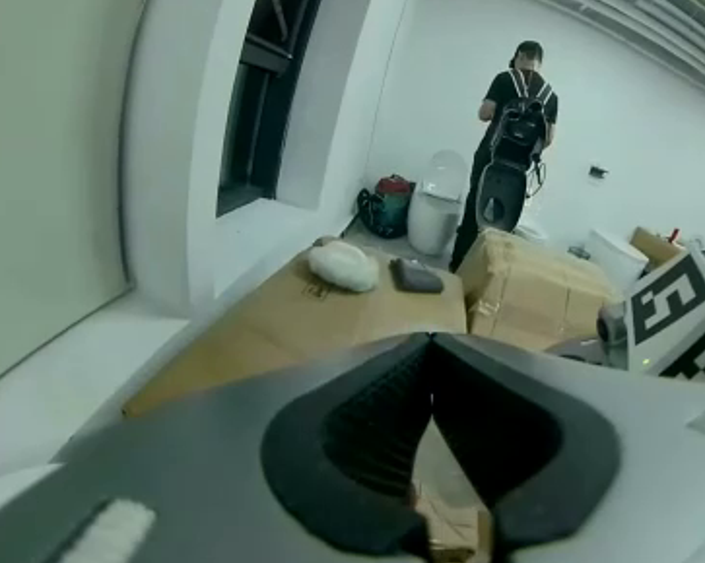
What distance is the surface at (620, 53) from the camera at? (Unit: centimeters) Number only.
142.3
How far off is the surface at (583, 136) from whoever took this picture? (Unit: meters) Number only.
1.963
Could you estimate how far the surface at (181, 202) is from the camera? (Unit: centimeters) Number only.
55.6
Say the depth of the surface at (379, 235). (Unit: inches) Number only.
95.0
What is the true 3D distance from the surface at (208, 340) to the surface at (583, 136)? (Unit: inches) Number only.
124.0
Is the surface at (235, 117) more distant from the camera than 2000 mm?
No
